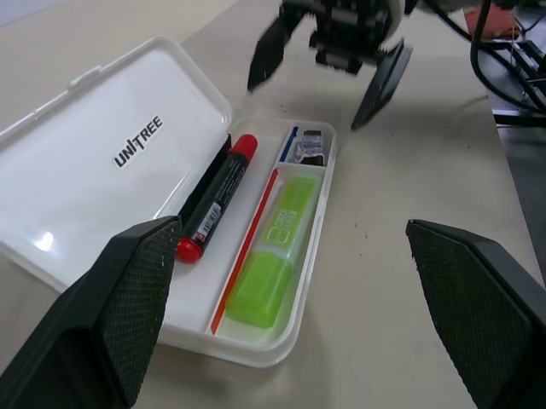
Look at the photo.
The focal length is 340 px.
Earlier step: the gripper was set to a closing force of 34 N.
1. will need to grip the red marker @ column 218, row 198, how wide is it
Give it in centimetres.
1.7cm
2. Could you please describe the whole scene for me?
A white case holding stationery, including a marker with red ends and a bright green item, sits on a pale tabletop. Dark gripper fingers reach in from the lower edges of the photo. Another dark gripper is visible near the top, with black cables to the right.
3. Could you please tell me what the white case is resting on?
A pale tabletop
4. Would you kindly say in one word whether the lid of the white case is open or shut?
Open
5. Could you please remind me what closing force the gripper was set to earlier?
The gripper was set to a closing force of 34 N.
